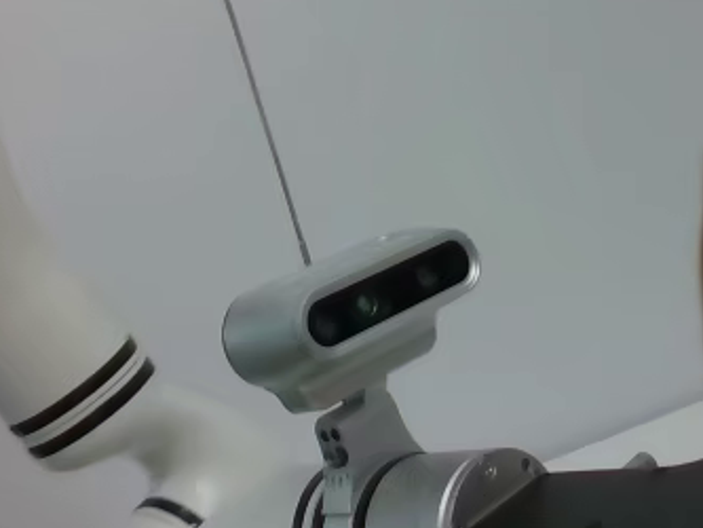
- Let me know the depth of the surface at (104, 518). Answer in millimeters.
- 962 millimeters
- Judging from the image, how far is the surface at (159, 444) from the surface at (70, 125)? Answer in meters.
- 0.415 meters
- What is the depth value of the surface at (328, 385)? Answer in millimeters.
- 524 millimeters
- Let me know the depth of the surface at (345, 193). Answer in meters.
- 0.984 meters
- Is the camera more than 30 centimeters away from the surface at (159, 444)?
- yes
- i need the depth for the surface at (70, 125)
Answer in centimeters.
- 95.2 centimeters
